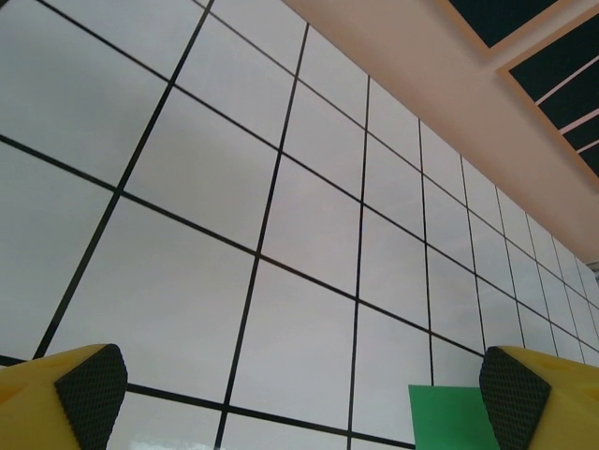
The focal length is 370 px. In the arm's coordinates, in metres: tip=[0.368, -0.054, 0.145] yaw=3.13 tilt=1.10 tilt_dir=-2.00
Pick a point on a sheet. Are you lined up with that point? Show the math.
Sheet: at (451, 419)
Spot straight below the gripper: (135, 393)
Error right in the image ~ 0.269 m
Error up in the image ~ -0.010 m
Image right, in the arm's axes = (cos(yaw), sin(yaw)) = (cos(3.13), sin(3.13)) = (-1.000, 0.012)
Image up, in the arm's axes = (-sin(yaw), cos(yaw)) = (-0.012, -1.000)
Move = error right * image right + error up * image up = 0.269 * (-1.000, 0.012) + (-0.010) * (-0.012, -1.000) = (-0.269, 0.013) m
Target = tip + move = (0.368, -0.054) + (-0.269, 0.013) = (0.099, -0.041) m
Length of the move = sqrt((-0.269)**2 + 0.013**2) = 0.269 m
Lined up (within 0.02 m)? 0.269 >= 0.02, so no
